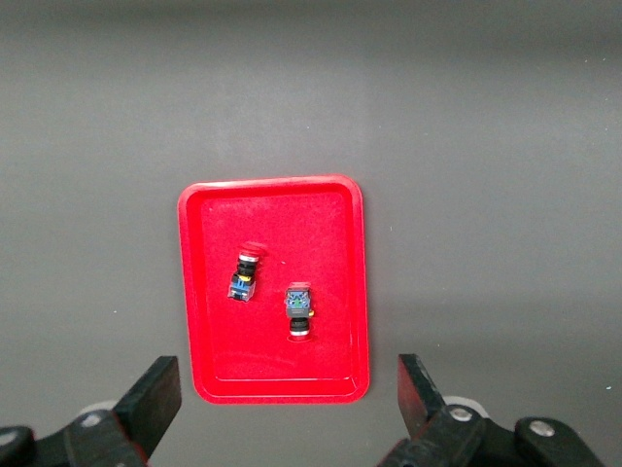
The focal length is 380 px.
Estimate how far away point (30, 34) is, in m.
0.565
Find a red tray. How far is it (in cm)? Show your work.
Position in the image: (247, 359)
Edges: (268, 179), (281, 403)
Apparent size = √((281 - 268)² + (403 - 179)²) = 224 px
Actual size ≈ 33.5 cm
Depth = focal length · actual size / apparent size = 380 · 33.5 / 224 = 56.8 cm
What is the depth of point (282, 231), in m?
0.564
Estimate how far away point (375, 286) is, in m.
0.561
